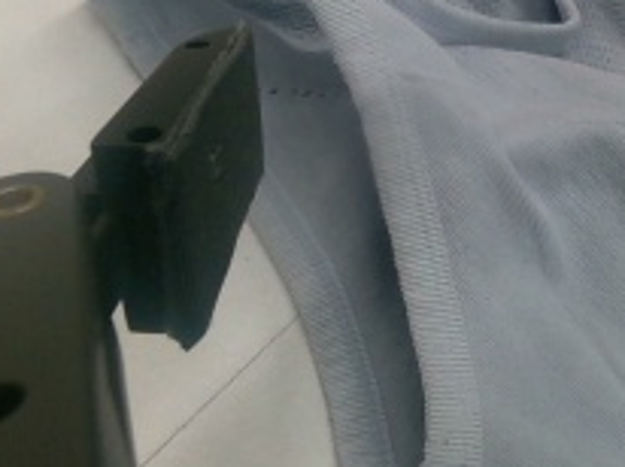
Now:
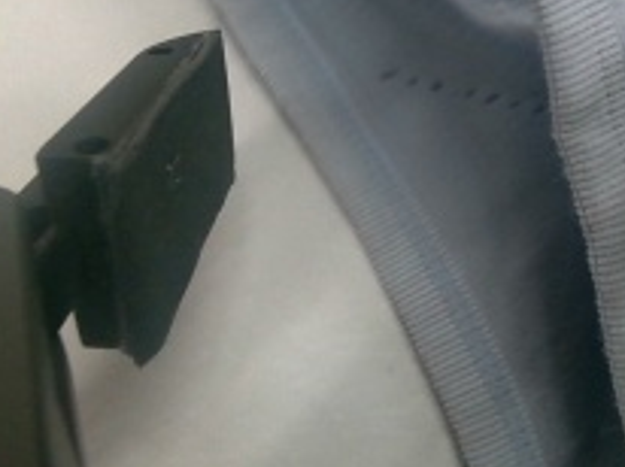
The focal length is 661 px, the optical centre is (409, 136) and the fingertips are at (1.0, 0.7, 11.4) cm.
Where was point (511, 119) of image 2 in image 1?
[330, 110]
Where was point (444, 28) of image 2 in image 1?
[280, 57]
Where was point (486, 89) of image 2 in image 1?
[304, 88]
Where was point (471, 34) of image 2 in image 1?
[298, 58]
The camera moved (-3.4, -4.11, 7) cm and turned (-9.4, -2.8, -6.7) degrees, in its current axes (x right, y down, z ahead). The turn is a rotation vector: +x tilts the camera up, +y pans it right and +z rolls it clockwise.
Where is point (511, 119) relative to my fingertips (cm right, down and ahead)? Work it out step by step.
In image 1: (330, 110)
Lens distortion: small
Without the rotation = (330, 110) rotated by (9.4, 2.8, 6.7) degrees = (371, -7)
Parallax in x = 371 − 511 = -140 px
Pixels from centre = 371 − 409 = -38 px
Depth = (focal length × move right − pixels from centre × move ahead) ÷ parallax = (661 × (-3.4) − (-38) × 7) ÷ (-140) = (-2247.4 − (-266)) ÷ (-140) = -1981.4 ÷ (-140) = 14.2 cm
Right of the camera = (x − centre x) × depth ÷ focal length = (511 − 409) × 14.2 ÷ 661 = 2.2 cm
Down from the camera = (y − centre y) × depth ÷ focal length = (119 − 136) × 14.2 ÷ 661 = -0.4 cm
Offset = (right, down, depth) − fingertips = (2.2, -0.4, 14.2) − (1.0, 0.7, 11.4) = (1.2, -1.1, 2.8) cm
If I closed now, would that point be between the fingertips? no
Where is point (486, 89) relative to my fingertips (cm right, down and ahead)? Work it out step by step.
In image 1: (304, 88)
Lens distortion: small
Without the rotation = (304, 88) rotated by (9.4, 2.8, 6.7) degrees = (347, -33)
Parallax in x = 347 − 486 = -139 px
Pixels from centre = 347 − 409 = -62 px
Depth = (focal length × move right − pixels from centre × move ahead) ÷ parallax = (661 × (-3.4) − (-62) × 7) ÷ (-139) = (-2247.4 − (-434)) ÷ (-139) = -1813.4 ÷ (-139) = 13.0 cm
Right of the camera = (x − centre x) × depth ÷ focal length = (486 − 409) × 13.0 ÷ 661 = 1.5 cm
Down from the camera = (y − centre y) × depth ÷ focal length = (89 − 136) × 13.0 ÷ 661 = -0.9 cm
Offset = (right, down, depth) − fingertips = (1.5, -0.9, 13.0) − (1.0, 0.7, 11.4) = (0.5, -1.6, 1.6) cm
If I closed now, would that point be between the fingertips? no
